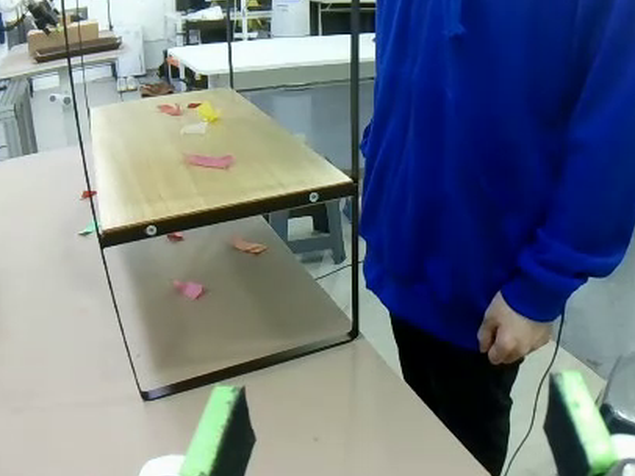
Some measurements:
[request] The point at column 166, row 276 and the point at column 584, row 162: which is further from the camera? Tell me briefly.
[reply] The point at column 166, row 276, I'd say.
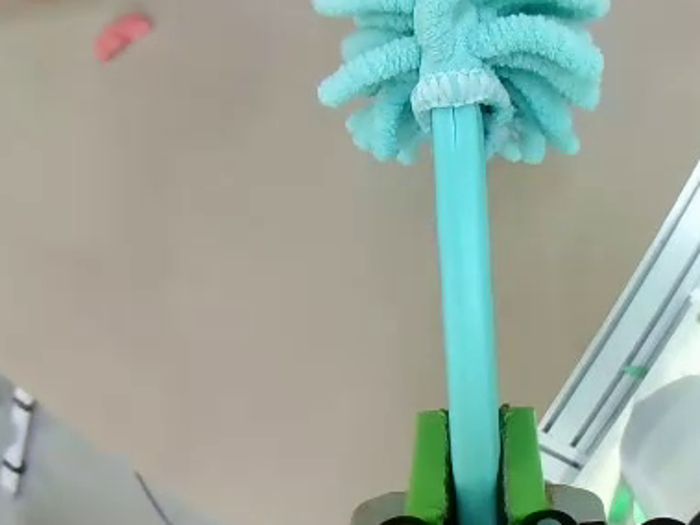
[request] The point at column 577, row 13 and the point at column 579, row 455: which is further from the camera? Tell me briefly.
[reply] The point at column 579, row 455, I'd say.
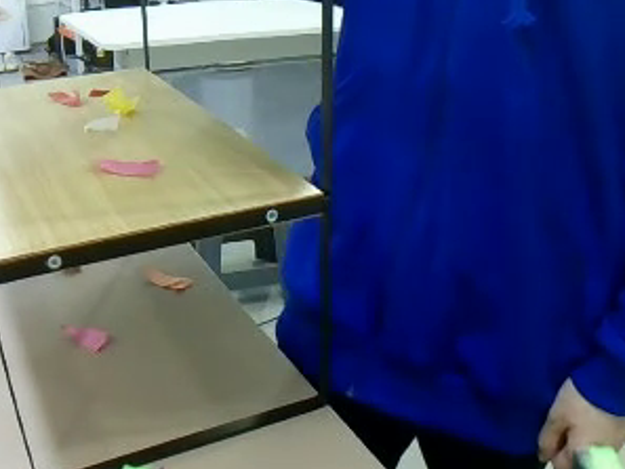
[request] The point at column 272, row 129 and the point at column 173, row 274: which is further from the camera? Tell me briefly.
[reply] The point at column 272, row 129, I'd say.
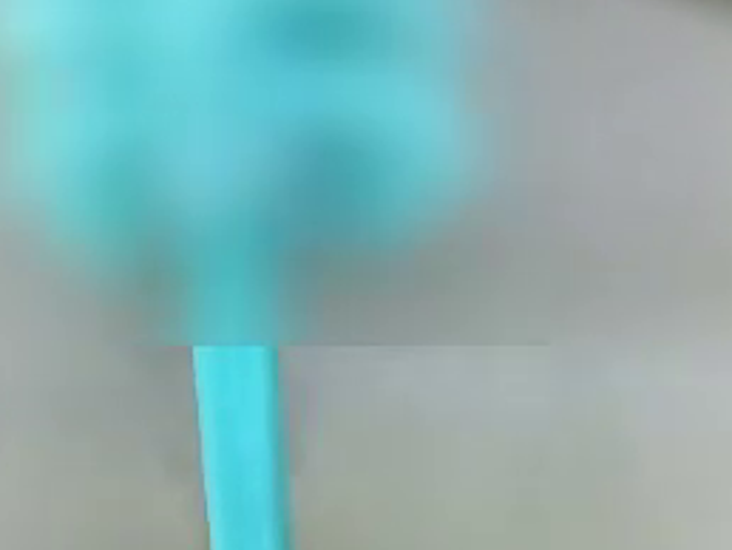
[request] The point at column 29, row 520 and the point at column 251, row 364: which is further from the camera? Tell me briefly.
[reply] The point at column 29, row 520, I'd say.
